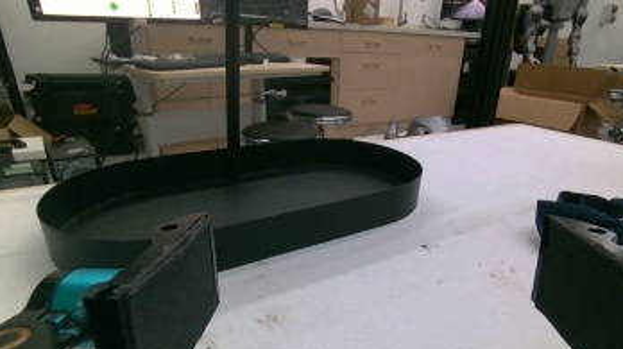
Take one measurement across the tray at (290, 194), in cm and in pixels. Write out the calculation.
Real size ≈ 25.6 cm
Edge pixels: (43, 231), (420, 185)
Size in pixels = √((420 − 43)² + (231 − 185)²) = 380 px
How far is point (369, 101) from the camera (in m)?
3.158
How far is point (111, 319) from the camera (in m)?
0.059
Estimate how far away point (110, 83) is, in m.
2.339
